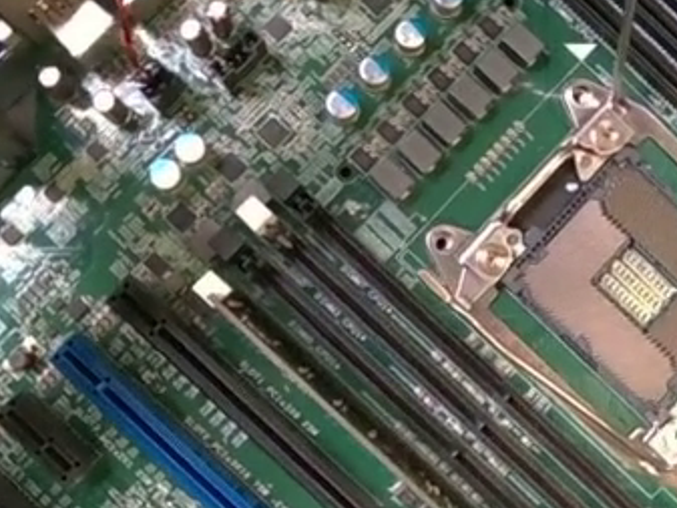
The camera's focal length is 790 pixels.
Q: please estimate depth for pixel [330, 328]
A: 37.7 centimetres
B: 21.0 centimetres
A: B
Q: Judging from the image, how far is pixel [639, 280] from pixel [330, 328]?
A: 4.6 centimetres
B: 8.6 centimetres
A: B
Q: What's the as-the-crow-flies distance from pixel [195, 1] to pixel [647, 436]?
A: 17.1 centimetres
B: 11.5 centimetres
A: A
